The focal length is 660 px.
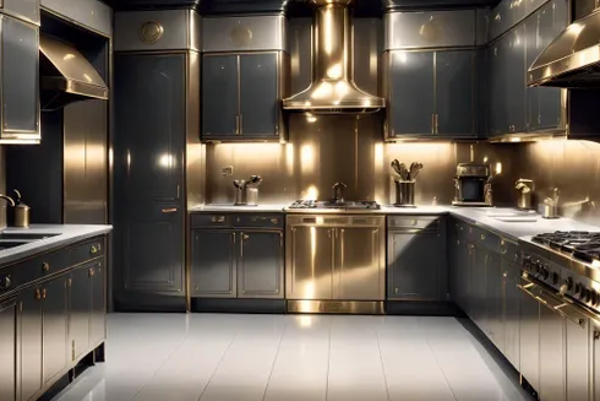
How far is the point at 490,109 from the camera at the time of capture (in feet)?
19.3

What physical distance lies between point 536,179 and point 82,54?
401cm

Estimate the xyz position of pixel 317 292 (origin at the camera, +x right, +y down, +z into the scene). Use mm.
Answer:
(153, 807, 5931)

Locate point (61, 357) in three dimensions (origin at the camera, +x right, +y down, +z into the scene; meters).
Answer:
(-1.36, 0.89, 3.77)

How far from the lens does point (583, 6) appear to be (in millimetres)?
3661

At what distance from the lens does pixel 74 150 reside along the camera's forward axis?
5.12 meters

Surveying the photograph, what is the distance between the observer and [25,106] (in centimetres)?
396

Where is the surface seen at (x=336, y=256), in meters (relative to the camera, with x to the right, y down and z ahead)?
(0.31, 0.49, 5.91)

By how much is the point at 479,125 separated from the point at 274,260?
7.20 feet

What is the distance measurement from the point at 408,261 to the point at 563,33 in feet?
8.89

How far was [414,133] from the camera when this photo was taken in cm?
609

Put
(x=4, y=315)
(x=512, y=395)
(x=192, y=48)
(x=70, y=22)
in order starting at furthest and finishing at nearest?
1. (x=192, y=48)
2. (x=70, y=22)
3. (x=512, y=395)
4. (x=4, y=315)

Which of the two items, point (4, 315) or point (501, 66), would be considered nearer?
point (4, 315)

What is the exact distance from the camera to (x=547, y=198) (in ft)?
17.7

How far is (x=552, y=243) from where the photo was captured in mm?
3322

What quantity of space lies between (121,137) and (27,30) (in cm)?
197

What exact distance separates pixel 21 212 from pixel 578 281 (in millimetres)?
3411

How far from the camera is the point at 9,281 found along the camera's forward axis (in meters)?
3.15

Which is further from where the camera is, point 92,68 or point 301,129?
point 301,129

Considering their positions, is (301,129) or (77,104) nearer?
(77,104)

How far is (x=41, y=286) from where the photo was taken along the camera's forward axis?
3506mm

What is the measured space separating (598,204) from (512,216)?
0.87 metres

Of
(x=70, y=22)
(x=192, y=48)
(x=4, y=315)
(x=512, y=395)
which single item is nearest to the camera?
(x=4, y=315)
